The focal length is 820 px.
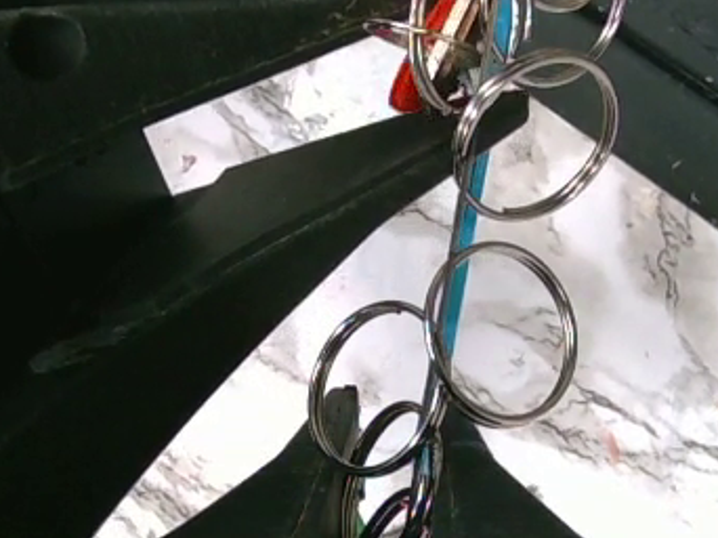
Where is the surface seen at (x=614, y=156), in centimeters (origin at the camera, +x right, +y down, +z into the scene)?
(9.7, -4.2, 30.6)

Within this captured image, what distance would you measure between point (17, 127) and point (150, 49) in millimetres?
21

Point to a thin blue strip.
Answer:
(469, 225)

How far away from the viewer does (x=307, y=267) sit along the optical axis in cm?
13.4

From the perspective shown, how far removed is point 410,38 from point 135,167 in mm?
67

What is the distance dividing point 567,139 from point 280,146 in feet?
0.404

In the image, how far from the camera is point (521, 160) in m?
0.319

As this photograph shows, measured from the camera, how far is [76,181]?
5.95 inches

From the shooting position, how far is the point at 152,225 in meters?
0.166

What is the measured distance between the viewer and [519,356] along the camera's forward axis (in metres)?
0.327

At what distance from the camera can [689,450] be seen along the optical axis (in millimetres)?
304

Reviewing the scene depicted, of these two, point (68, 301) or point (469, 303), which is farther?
point (469, 303)

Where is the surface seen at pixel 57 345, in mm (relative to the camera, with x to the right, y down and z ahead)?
(-43, 11, 122)

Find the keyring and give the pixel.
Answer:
[435, 343]

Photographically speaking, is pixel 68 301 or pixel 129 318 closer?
pixel 129 318

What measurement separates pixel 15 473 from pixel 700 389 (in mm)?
262

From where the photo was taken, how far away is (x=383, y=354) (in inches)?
13.84

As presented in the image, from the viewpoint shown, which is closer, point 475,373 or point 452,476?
point 452,476

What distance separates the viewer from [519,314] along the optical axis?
0.326 meters
